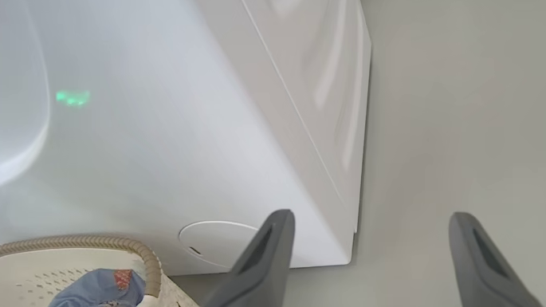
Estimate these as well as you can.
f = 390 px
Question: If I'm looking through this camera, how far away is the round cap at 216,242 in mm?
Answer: 399mm.

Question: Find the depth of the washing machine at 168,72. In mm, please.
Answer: Close to 243mm.

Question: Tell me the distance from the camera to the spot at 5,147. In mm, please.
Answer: Around 368mm.

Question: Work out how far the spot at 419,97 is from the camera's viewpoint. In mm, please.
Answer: Around 537mm.

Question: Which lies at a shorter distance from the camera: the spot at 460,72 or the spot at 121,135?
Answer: The spot at 121,135 is in front.

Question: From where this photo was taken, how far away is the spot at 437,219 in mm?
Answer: The camera is 402mm from the spot at 437,219.

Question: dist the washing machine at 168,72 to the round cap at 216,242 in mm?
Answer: Roughly 205mm in a straight line.

